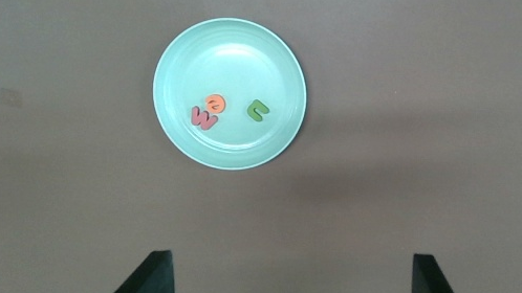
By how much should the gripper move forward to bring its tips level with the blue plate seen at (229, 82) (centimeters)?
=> approx. 38.9 cm
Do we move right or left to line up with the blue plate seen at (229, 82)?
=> left
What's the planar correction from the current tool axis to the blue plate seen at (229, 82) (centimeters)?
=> left 11.1 cm, up 5.9 cm
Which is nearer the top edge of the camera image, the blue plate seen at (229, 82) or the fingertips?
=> the blue plate seen at (229, 82)
